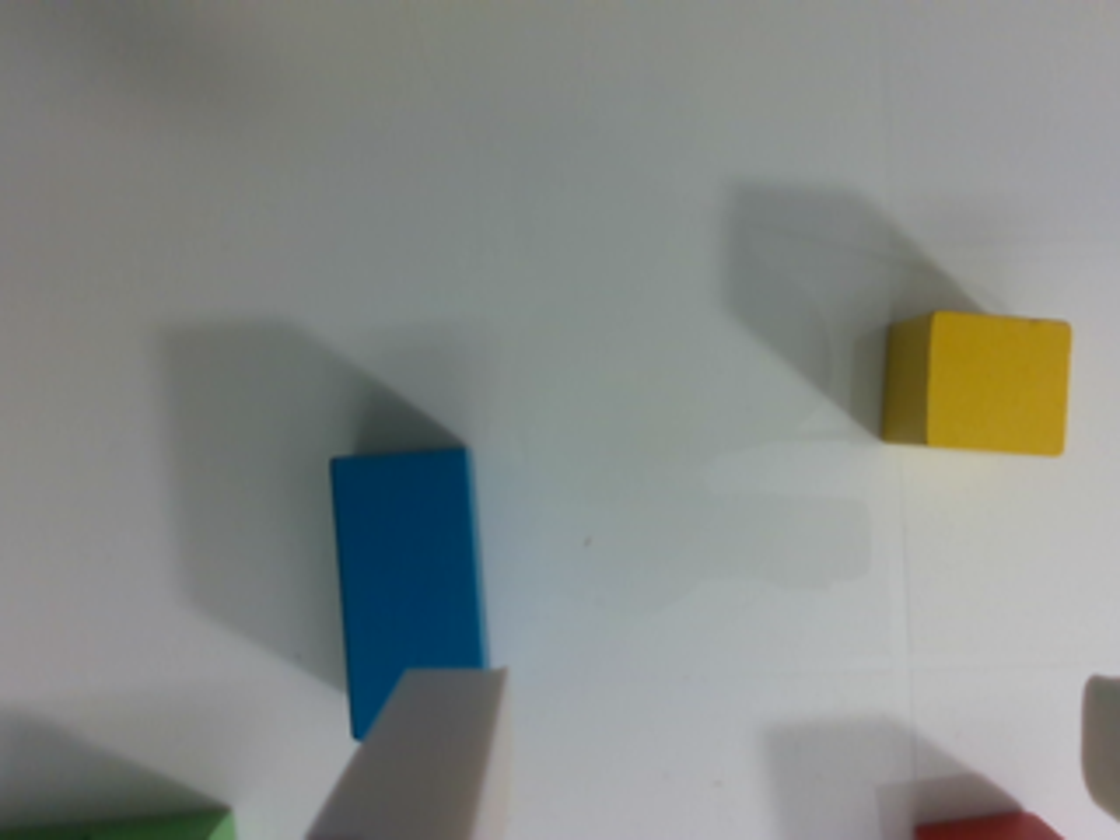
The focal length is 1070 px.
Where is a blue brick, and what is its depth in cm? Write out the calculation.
Position in the image: (414, 614)
Endpoints: (344, 598), (480, 587)
Apparent size = √((480 − 344)² + (598 − 587)²) = 136 px
Actual size ≈ 2.9 cm
Depth = focal length × actual size / apparent size = 1070 × 2.9 / 136 = 22.8 cm
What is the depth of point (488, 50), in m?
0.251
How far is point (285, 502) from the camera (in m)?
0.252
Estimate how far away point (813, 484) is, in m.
0.250
